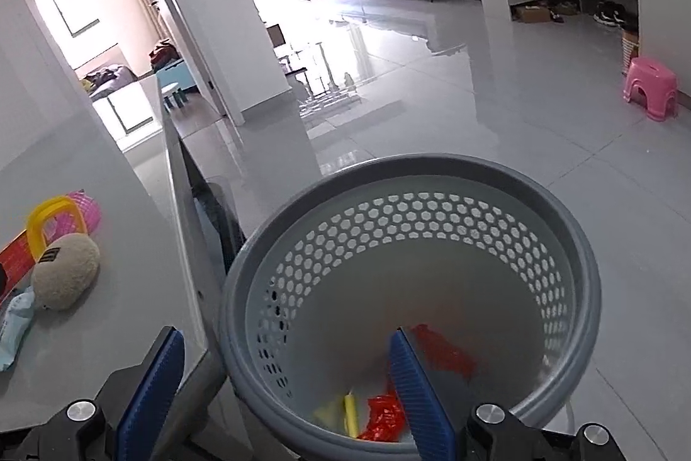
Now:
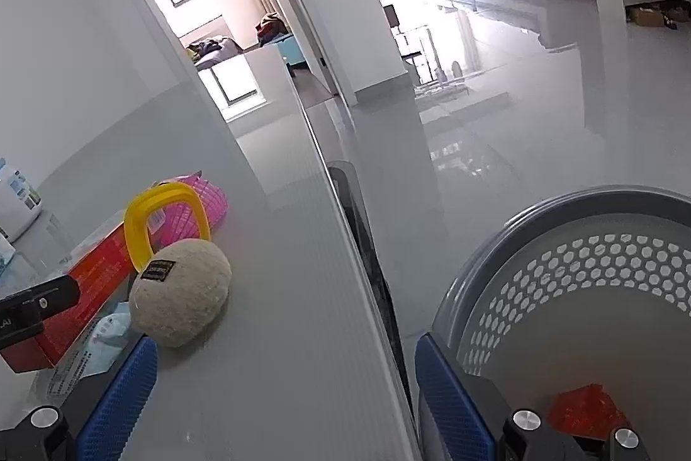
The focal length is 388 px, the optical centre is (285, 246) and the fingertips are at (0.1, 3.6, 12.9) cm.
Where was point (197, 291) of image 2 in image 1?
[75, 265]
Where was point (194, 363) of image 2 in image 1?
[76, 317]
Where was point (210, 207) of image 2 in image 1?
[86, 213]
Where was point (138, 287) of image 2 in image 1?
[36, 268]
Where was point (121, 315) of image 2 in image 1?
[27, 294]
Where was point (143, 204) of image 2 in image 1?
[40, 214]
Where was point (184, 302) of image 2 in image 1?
[66, 272]
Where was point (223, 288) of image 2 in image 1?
[92, 263]
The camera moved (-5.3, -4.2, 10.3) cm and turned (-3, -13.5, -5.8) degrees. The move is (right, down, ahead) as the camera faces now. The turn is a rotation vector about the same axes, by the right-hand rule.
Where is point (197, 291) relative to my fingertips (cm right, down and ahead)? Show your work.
Same point in image 1: (75, 265)
Lens distortion: large, but it mostly cancels out here
With the camera's turn undone = (75, 265) rotated by (3, 13.5, 5.8) degrees = (182, 229)
Shift in y = 229 − 291 = -62 px
Pixels from centre = 229 − 246 = -17 px
Depth = (focal length × move down − pixels from centre × move ahead) ÷ shift = (388 × (-4.2) − (-17) × 10.3) ÷ (-62) = (-1629.6 − (-175.1)) ÷ (-62) = -1454.5 ÷ (-62) = 23.5 cm
Right of the camera ≈ -5.5 cm
Down from the camera ≈ 2.8 cm
From the fingertips = (right, down, depth) − fingertips = (-5.5, 2.8, 23.5) − (0.1, 3.6, 12.9) = (-5.6, -0.8, 10.6) cm
Between the fingers? no
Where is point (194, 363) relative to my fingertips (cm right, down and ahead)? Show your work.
Same point in image 1: (76, 317)
Lens distortion: large, but it mostly cancels out here
With the camera's turn undone = (76, 317) rotated by (3, 13.5, 5.8) degrees = (179, 276)
Shift in y = 276 − 363 = -87 px
Pixels from centre = 276 − 246 = 30 px
Depth = (focal length × move down − pixels from centre × move ahead) ÷ shift = (388 × (-4.2) − 30 × 10.3) ÷ (-87) = (-1629.6 − 309) ÷ (-87) = -1938.6 ÷ (-87) = 22.3 cm
Right of the camera ≈ -5.5 cm
Down from the camera ≈ 7.1 cm
From the fingertips = (right, down, depth) − fingertips = (-5.5, 7.1, 22.3) − (0.1, 3.6, 12.9) = (-5.6, 3.5, 9.4) cm
Between the fingers? no
